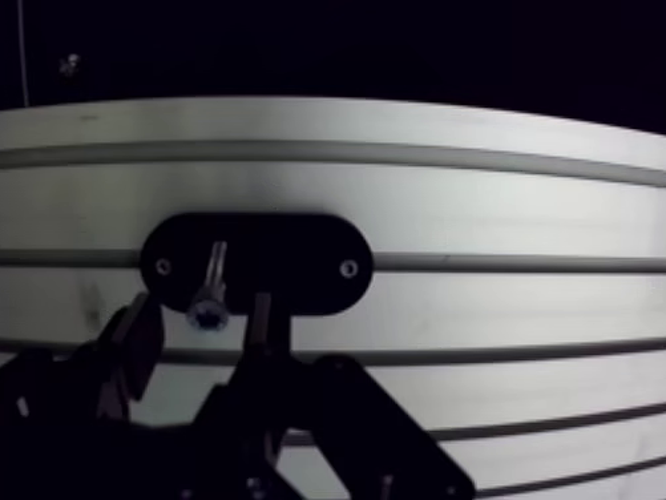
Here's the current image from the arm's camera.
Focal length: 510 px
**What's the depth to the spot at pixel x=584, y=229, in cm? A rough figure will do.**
Around 24 centimetres

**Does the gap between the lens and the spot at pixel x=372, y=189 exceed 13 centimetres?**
Yes

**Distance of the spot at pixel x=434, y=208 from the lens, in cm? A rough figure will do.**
Around 23 centimetres

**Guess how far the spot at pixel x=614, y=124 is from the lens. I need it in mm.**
Around 232 millimetres

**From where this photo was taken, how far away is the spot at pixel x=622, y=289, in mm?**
Around 254 millimetres

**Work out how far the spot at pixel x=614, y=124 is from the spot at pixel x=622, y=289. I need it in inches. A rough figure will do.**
Around 4 inches

